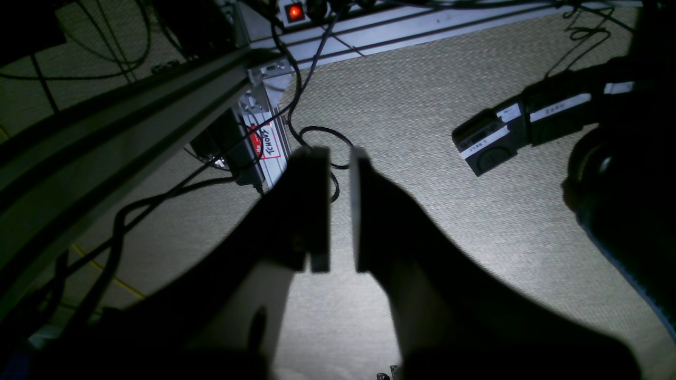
Q: Say whether the surface at (245, 157) sits closer to the lens than the surface at (537, 192) does. Answer yes or no.
A: Yes.
Q: Say whether the surface at (346, 214) sits closer to the lens than the surface at (175, 255) does. Answer yes or no.
A: Yes.
Q: Say whether the surface at (541, 240) sits closer to the lens than the surface at (430, 167) does. Answer yes or no.
A: No.
